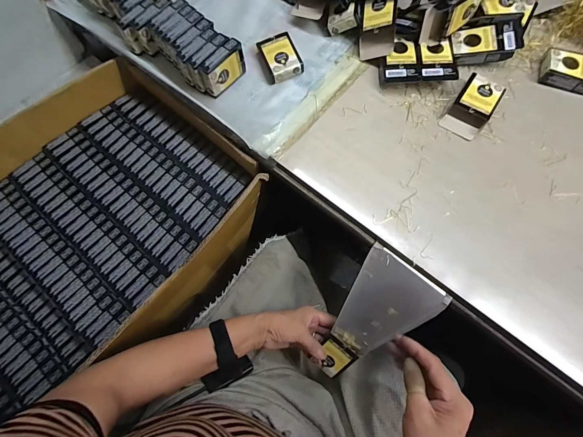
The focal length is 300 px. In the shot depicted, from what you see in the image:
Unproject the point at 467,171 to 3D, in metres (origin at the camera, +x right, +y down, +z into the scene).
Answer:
(0.253, -0.068, 0.438)

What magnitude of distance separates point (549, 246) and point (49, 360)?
0.754 meters

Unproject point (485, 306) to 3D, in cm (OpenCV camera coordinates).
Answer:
(24.4, 11.1, 38.4)

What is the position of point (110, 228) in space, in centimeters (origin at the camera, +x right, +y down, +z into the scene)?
(-30.3, 1.7, 50.9)

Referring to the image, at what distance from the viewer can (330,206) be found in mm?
437

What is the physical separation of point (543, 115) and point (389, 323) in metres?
0.397

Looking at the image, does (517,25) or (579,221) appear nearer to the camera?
(579,221)

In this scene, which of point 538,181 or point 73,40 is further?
point 73,40

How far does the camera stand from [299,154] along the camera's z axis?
45.6 cm

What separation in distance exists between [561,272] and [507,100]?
26.4 cm

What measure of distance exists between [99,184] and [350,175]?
42.7 cm

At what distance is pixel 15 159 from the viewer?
0.527 m

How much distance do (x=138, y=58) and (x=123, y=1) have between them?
0.263ft

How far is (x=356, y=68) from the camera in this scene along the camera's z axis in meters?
0.499

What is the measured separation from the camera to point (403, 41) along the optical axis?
0.493m

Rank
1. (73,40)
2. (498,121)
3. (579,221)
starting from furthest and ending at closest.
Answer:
1. (73,40)
2. (498,121)
3. (579,221)

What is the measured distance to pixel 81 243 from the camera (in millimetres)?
498

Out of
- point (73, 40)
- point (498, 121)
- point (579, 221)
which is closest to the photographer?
point (579, 221)

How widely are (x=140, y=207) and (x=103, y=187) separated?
0.073 metres

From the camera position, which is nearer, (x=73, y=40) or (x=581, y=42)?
(x=581, y=42)

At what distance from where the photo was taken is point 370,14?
1.585ft

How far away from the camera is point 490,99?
45.0 cm

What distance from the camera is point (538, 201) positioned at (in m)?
0.421
